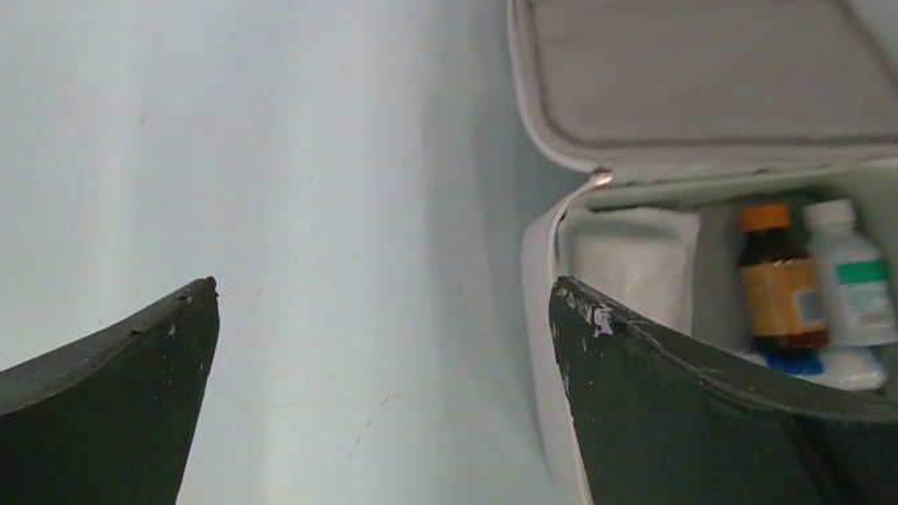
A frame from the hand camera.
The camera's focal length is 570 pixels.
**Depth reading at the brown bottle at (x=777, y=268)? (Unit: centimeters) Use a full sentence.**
As far as I can tell, the brown bottle at (x=777, y=268) is 38.5 cm from the camera.

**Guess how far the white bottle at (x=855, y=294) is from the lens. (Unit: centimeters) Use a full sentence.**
From where the picture was taken, the white bottle at (x=855, y=294) is about 37.9 cm away.

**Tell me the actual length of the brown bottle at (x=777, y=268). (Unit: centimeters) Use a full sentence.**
Taking its longest dimension, the brown bottle at (x=777, y=268) measures about 10.0 cm.

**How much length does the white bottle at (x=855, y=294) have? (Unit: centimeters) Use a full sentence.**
Physically, the white bottle at (x=855, y=294) is about 10.0 cm in length.

